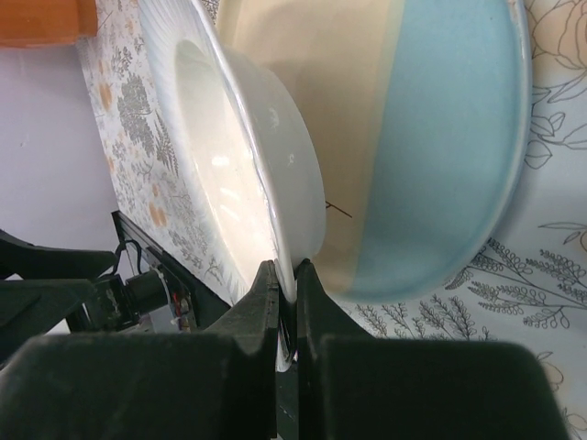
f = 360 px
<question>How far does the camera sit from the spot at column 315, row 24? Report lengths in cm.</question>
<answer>17.7</answer>
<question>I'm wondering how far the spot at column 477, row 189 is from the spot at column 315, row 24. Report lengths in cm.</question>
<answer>11.2</answer>
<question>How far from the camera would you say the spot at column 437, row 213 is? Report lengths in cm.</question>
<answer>15.6</answer>
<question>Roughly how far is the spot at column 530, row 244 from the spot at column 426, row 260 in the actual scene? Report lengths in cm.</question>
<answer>4.2</answer>
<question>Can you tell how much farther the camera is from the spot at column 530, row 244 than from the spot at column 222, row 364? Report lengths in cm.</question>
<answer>10.0</answer>
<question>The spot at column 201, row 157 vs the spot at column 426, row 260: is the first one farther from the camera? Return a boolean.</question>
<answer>True</answer>
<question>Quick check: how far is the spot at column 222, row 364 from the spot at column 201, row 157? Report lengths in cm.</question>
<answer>20.0</answer>
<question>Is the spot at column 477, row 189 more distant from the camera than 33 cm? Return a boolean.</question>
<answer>False</answer>
